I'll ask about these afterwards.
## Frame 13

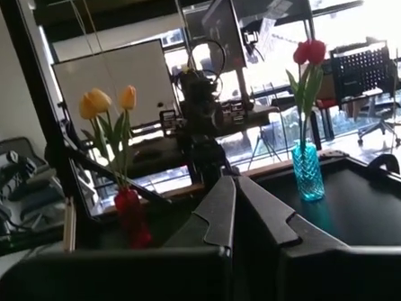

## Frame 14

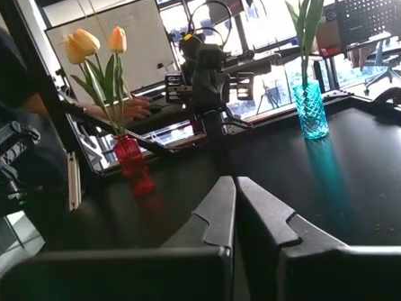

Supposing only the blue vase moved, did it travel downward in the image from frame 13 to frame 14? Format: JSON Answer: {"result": "no"}
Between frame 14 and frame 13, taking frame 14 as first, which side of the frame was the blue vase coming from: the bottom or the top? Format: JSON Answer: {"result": "the top"}
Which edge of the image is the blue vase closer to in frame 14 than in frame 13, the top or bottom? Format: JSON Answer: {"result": "top"}
